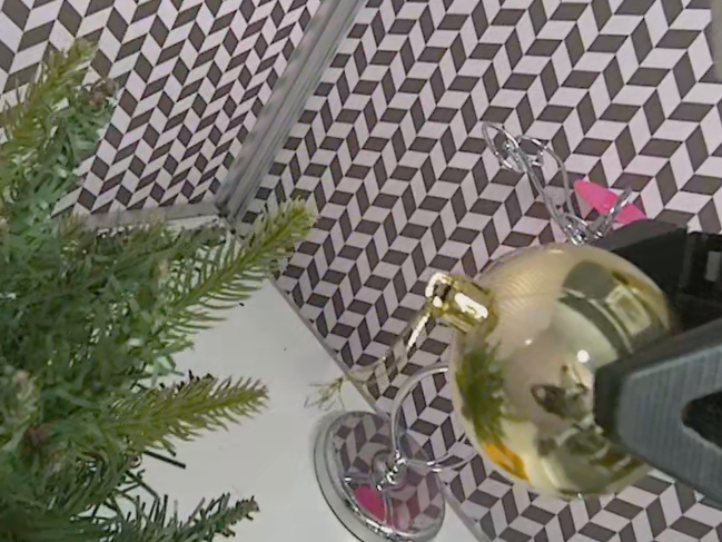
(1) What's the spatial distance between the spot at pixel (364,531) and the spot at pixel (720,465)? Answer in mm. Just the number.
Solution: 560
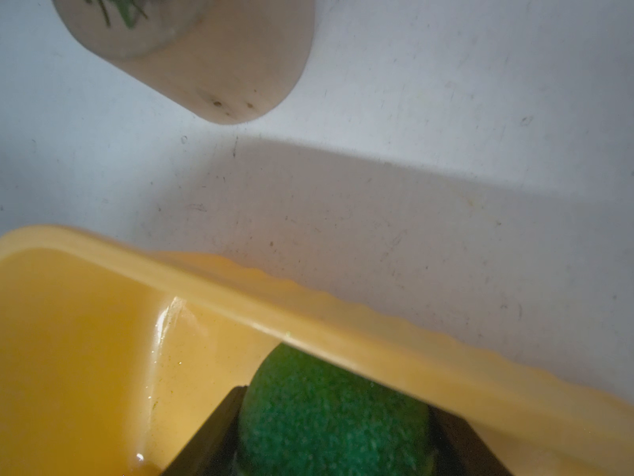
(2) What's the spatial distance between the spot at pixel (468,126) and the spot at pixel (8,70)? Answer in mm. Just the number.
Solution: 262
